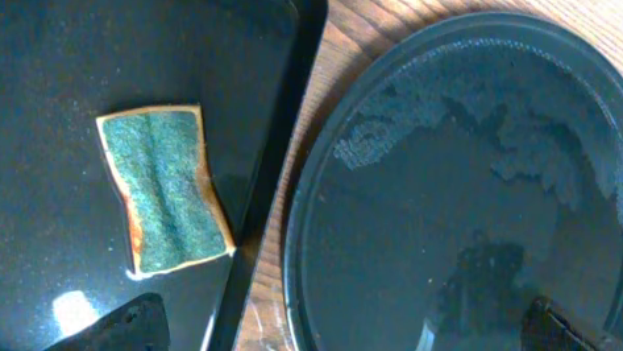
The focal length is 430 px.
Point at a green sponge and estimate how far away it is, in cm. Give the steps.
Position in the image: (165, 189)
Endpoints: (146, 107), (185, 266)
Apparent size = sqrt((185 - 146)^2 + (266 - 107)^2) = 164 px
True size: about 9.3 cm
Depth = focal length * true size / apparent size = 430 * 9.3 / 164 = 24.4 cm
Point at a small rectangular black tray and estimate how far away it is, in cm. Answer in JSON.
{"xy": [13, 74], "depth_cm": 22.9}
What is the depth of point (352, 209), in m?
0.302
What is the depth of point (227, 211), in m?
0.272
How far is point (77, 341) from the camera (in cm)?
7.0
